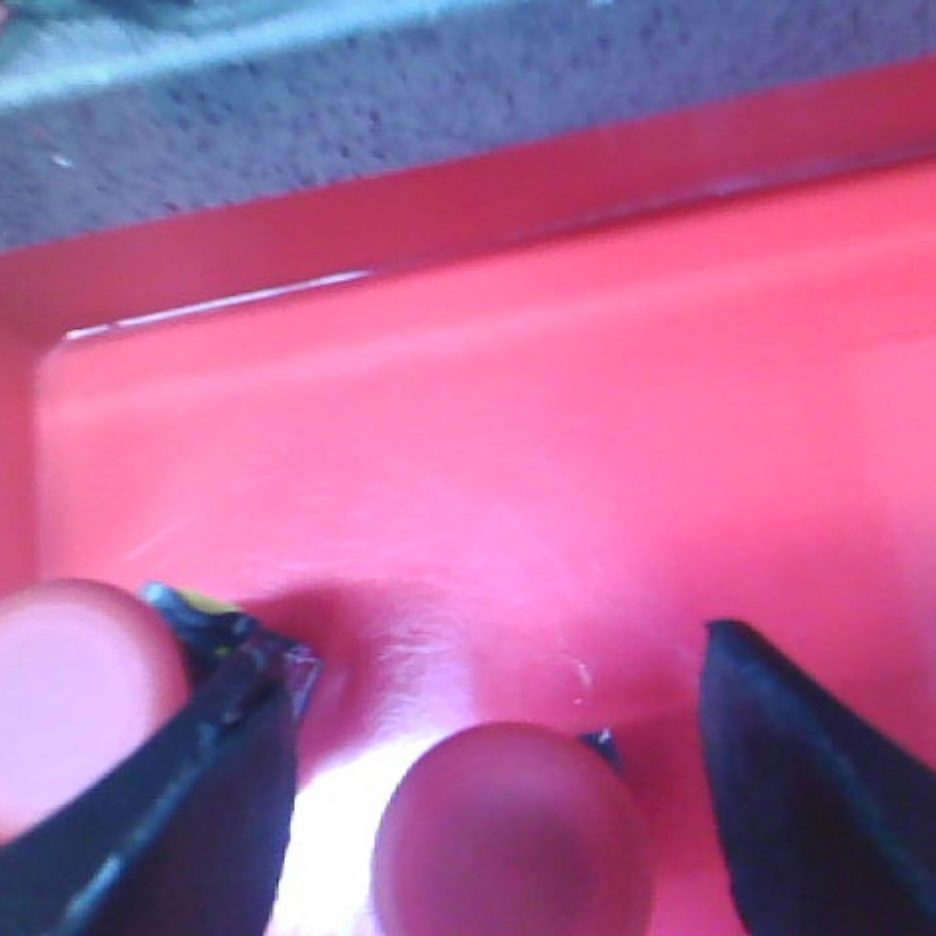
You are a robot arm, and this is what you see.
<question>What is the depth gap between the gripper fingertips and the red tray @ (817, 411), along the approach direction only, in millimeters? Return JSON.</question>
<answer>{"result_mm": 111}</answer>
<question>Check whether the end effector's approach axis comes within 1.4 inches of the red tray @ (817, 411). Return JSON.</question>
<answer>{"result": false}</answer>
